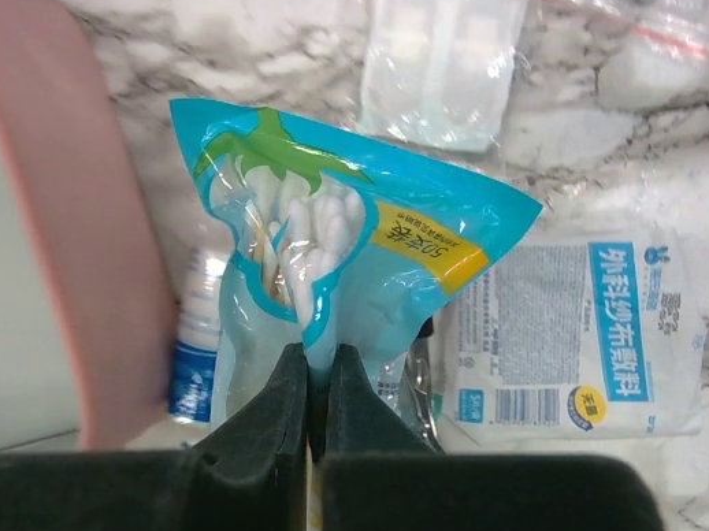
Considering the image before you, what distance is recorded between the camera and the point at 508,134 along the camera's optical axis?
9.59 inches

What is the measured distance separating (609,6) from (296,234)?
19.3 cm

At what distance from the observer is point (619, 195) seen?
0.790 ft

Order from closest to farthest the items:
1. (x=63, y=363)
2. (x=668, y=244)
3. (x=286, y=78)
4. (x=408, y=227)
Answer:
(x=408, y=227)
(x=668, y=244)
(x=286, y=78)
(x=63, y=363)

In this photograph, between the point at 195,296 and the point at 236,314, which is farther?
the point at 195,296

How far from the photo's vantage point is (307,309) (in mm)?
124

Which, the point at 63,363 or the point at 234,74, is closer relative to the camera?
the point at 234,74

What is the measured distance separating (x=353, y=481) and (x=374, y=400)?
0.228ft

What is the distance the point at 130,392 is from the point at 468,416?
5.72 inches

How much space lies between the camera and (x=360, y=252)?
0.425 ft

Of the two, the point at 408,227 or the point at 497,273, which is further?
the point at 497,273

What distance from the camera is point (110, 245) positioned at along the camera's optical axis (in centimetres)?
21.9

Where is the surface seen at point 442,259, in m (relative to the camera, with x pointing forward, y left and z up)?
(0.131, -0.021, 0.001)

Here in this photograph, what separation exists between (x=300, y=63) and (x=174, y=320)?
13.5 cm

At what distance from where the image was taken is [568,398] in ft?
0.77

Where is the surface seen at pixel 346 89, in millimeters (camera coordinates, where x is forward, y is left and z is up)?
(250, 4, 81)

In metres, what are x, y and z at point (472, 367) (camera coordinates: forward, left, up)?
(0.237, -0.052, -0.045)

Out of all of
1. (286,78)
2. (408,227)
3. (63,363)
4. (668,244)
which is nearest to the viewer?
(408,227)

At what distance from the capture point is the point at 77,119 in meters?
0.23

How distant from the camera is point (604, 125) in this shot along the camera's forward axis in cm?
23.9

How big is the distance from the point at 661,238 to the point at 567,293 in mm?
42

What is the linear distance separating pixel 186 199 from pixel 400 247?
0.539 ft

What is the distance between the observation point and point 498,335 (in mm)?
234
